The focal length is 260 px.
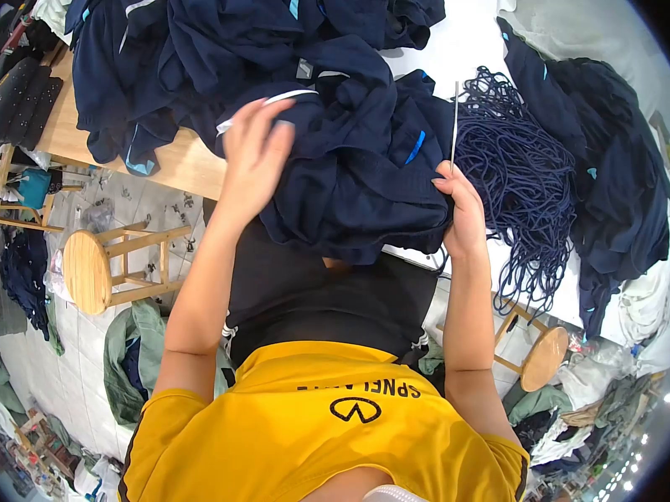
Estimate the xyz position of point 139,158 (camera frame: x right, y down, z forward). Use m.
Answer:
(-0.379, -0.184, 0.376)

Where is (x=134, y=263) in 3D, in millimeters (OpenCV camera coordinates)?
(-1068, 69, 1082)

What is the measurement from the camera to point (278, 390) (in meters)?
0.209

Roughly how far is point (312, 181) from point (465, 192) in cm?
19.5

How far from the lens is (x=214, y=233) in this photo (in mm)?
246

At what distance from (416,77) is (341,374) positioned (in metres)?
0.491

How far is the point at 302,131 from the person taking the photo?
0.337 m

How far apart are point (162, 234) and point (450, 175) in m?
1.065

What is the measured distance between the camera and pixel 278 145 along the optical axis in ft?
0.764

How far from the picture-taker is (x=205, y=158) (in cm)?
41.7

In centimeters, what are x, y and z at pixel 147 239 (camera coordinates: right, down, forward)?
(-69.2, -4.3, 77.6)

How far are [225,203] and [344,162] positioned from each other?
0.186m

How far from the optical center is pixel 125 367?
2.845ft

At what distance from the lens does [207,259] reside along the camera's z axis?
24.9 centimetres

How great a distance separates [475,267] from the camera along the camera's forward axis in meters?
0.290

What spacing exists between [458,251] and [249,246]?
40.4 cm

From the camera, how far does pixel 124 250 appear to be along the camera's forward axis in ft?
2.149
